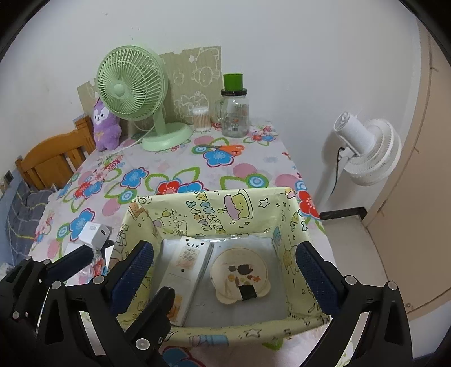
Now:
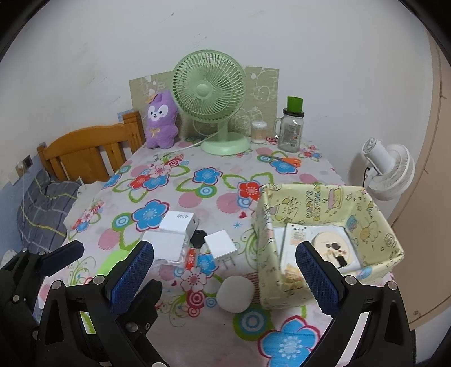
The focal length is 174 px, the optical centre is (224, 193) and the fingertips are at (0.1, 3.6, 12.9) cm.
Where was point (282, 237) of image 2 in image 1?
[171, 254]
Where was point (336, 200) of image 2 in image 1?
[240, 209]
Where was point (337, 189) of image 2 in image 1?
[237, 194]
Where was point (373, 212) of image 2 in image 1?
[296, 231]
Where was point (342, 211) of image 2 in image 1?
[261, 221]
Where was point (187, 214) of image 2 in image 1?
[96, 226]
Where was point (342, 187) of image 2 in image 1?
[247, 191]
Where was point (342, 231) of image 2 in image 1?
[269, 245]
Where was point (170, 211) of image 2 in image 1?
[89, 222]
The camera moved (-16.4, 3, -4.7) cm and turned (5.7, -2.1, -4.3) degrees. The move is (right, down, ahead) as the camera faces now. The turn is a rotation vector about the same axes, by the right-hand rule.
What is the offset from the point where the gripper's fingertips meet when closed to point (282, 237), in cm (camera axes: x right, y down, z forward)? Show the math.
Same point in image 1: (171, 254)
Lens distortion: small
With the camera's turn undone = (171, 254) rotated by (-5.7, 2.1, 4.3) degrees = (171, 269)
Shift in x = 171 - 282 = -111 px
Pixels from centre = 171 - 224 = -53 px
Depth = (focal length * move right - pixels from centre * move ahead) / shift = (174 * (-16.4) - (-53) * (-4.7)) / (-111) = (-2853.6 - 249.1) / (-111) = -3102.7 / (-111) = 28.0 cm
Right of the camera ≈ 9.8 cm
Down from the camera ≈ 7.5 cm
From the fingertips = (right, down, depth) - fingertips = (9.8, 7.5, 28.0) - (0.1, 3.6, 12.9) = (9.7, 3.9, 15.1) cm
Would the fingertips close on that exact spot? no
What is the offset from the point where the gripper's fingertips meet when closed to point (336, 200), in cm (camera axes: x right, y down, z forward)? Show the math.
Same point in image 1: (240, 209)
Lens distortion: too large to triangulate
Depth ≈ 25.1 cm
Right of the camera ≈ 19.0 cm
Down from the camera ≈ 1.2 cm
From the fingertips = (right, down, depth) - fingertips = (19.0, 1.2, 25.1) - (0.1, 3.6, 12.9) = (18.9, -2.4, 12.2) cm
Would the fingertips close on that exact spot? no
